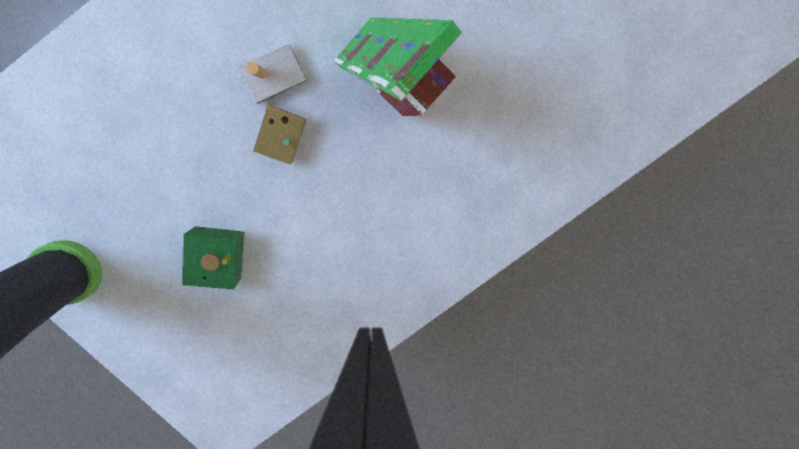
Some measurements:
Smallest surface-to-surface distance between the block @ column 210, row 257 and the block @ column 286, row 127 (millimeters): 119
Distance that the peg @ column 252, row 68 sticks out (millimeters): 54
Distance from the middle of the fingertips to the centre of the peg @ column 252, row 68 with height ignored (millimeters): 169
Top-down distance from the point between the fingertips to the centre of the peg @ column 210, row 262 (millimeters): 231
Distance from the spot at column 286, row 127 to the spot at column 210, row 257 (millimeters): 201
